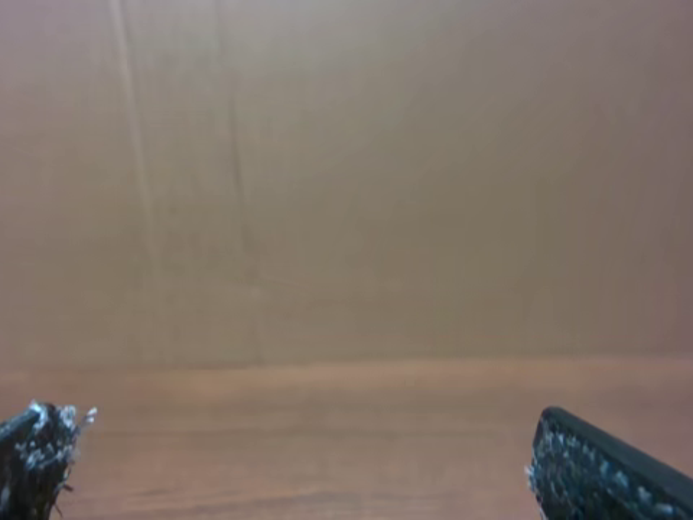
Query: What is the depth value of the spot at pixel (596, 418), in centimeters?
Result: 50.9 centimeters
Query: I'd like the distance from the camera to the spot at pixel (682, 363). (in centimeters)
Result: 61.0 centimeters
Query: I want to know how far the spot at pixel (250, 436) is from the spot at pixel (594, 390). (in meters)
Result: 0.393 meters
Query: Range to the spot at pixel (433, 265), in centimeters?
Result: 63.0 centimeters
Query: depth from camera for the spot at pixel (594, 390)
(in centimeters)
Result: 55.8 centimeters
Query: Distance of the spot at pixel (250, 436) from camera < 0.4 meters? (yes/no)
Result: no
